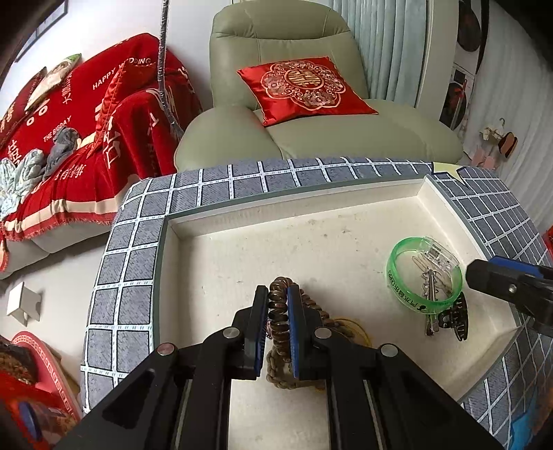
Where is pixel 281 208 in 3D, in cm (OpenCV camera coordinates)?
(0.2, -2.6, 19.4)

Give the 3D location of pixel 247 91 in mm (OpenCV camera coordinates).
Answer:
(-129, -604, 732)

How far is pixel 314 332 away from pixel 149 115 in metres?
0.685

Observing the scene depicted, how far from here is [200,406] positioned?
0.042 m

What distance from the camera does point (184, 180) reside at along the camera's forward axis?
9.89 inches

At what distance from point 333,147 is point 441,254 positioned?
1.330 ft

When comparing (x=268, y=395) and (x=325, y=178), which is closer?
(x=268, y=395)

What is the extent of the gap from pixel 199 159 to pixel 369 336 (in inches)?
17.31

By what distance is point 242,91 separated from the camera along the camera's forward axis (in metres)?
0.734

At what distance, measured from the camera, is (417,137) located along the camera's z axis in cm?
53.6

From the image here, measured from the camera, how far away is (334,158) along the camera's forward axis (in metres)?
0.274

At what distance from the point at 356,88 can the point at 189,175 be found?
1.008m

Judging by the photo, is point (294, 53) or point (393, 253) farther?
point (294, 53)

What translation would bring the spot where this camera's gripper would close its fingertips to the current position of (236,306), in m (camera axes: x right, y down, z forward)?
(-0.031, 0.017, 0.022)

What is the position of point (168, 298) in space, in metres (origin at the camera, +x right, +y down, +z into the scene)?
(-0.082, 0.046, 0.139)

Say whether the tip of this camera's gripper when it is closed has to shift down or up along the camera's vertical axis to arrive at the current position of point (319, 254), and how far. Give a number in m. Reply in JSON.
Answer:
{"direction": "up", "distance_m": 0.020}

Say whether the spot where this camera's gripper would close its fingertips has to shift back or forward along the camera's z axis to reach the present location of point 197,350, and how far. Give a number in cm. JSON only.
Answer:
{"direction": "back", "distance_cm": 5.9}

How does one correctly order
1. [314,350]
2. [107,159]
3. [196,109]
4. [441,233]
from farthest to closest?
[196,109] > [107,159] > [441,233] > [314,350]

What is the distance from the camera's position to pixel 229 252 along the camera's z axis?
0.182 m

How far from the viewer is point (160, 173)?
0.604m

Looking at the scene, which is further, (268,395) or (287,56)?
(287,56)

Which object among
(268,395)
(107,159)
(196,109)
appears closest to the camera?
(268,395)

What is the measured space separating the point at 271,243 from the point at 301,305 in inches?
3.73

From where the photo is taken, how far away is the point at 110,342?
0.122 meters

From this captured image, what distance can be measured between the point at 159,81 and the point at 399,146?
0.716 m

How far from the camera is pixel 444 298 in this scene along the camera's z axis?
0.144 m

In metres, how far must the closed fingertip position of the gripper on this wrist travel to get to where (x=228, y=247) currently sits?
0.074
